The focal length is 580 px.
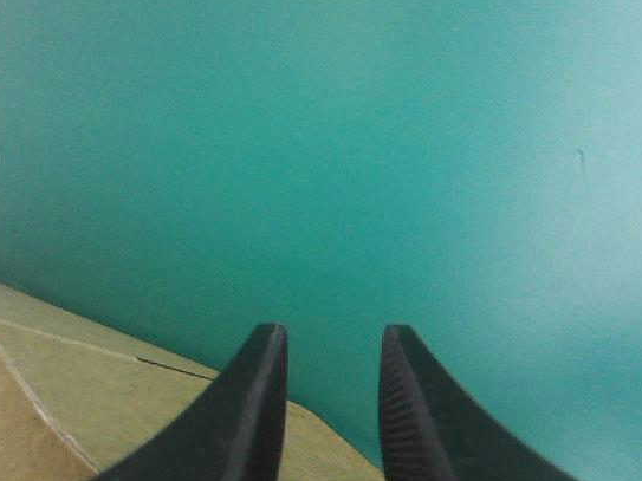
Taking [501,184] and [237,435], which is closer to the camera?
[237,435]

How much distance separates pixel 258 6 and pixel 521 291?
23.8 cm

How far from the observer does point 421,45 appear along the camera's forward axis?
11.84 inches

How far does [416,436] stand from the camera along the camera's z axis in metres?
0.09

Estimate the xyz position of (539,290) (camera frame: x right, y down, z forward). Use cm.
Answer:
(9.5, 2.1, 25.5)

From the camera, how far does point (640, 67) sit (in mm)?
245

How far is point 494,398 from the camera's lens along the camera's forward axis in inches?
10.20

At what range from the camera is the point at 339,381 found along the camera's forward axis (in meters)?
0.30

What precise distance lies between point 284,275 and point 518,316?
128 mm

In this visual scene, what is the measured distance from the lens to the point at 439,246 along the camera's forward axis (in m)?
0.28

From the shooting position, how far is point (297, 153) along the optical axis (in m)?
0.34

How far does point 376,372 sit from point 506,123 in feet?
0.44

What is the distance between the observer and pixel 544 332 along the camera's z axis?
252mm

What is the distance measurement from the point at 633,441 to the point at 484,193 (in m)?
0.12

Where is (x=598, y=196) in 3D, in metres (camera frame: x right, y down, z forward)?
(0.118, -0.019, 0.248)

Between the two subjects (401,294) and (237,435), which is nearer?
(237,435)

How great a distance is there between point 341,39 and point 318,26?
0.064ft

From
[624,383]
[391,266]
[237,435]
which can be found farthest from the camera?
[391,266]

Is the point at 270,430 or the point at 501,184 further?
the point at 501,184

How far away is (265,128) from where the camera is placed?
349 millimetres

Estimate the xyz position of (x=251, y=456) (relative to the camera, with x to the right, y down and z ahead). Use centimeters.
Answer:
(-0.9, 2.8, 7.8)

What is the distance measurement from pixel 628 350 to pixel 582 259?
1.56 inches

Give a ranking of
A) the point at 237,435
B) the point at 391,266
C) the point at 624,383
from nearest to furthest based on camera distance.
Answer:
the point at 237,435 < the point at 624,383 < the point at 391,266
